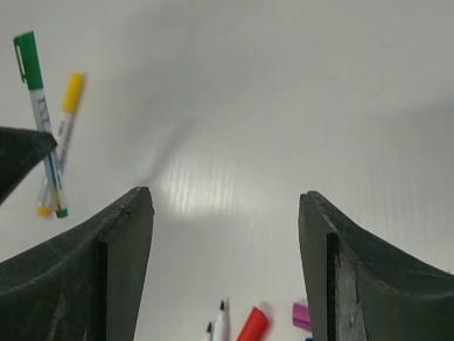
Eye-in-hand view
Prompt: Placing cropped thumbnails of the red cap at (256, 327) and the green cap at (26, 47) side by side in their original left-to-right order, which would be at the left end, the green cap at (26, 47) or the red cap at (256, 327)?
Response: the green cap

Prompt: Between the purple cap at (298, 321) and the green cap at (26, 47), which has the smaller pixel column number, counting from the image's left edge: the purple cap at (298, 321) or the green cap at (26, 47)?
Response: the green cap

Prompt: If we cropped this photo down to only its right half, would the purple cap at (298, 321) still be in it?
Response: yes

